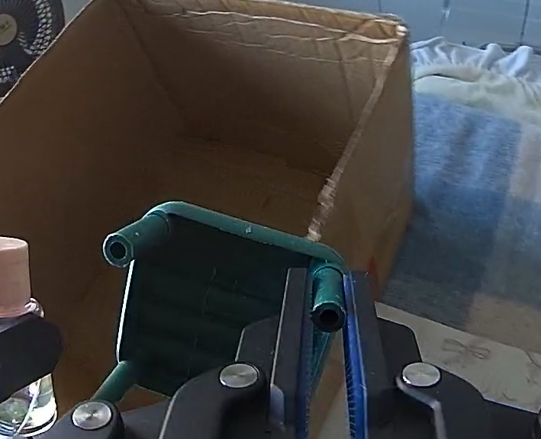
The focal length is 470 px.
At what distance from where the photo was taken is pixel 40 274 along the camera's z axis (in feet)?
1.31

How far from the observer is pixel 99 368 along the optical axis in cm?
41.8

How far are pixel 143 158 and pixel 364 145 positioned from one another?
1.030 feet

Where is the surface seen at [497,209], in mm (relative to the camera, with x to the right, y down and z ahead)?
(209, -6, 401)

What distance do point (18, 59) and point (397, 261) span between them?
68.5 cm

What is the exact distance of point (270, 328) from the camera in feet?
0.34

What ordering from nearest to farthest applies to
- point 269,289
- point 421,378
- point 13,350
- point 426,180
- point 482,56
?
1. point 421,378
2. point 13,350
3. point 269,289
4. point 426,180
5. point 482,56

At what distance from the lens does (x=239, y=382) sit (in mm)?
80

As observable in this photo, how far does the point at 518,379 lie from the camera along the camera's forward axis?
332 mm

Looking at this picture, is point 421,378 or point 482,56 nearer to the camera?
point 421,378

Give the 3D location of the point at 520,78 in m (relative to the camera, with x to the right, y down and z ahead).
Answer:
(0.474, -0.263, 0.776)

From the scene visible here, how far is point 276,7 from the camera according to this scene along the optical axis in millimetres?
290

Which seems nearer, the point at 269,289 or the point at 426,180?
the point at 269,289

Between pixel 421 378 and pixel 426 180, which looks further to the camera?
pixel 426 180

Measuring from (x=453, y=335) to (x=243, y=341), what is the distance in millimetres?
315

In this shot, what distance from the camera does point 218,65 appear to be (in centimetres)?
39.3

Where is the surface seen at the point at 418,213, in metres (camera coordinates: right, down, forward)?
(0.137, -0.005, 0.422)

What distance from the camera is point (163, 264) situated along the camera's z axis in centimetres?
14.2

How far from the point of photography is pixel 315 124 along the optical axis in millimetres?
399

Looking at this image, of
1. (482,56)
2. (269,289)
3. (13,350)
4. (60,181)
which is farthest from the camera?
(482,56)

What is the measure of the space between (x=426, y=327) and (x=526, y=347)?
8.9 cm

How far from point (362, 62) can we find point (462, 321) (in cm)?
22.9

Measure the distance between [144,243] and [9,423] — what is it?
7.5 centimetres
